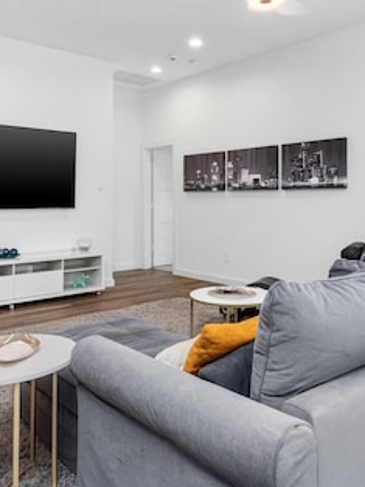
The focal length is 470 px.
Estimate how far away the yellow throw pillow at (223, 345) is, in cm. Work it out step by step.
Edge pixels: (182, 365), (259, 320)
Actual size ≈ 26.8 cm
Size in the image = √((259 - 182)² + (365 - 320)²) = 89 px
Depth = focal length × actual size / size in the image = 470 × 26.8 / 89 = 141.5 cm
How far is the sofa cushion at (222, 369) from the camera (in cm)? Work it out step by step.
Edge pixels: (197, 374), (251, 374)
Actual size ≈ 15.9 cm
Size in the image = 251 - 197 = 54 px
Depth = focal length × actual size / size in the image = 470 × 15.9 / 54 = 138.4 cm
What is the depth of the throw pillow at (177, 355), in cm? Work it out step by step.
Edge pixels: (192, 338), (178, 369)
Actual size ≈ 11.8 cm
Size in the image = √((192 - 178)² + (369 - 338)²) = 34 px
Depth = focal length × actual size / size in the image = 470 × 11.8 / 34 = 163.1 cm
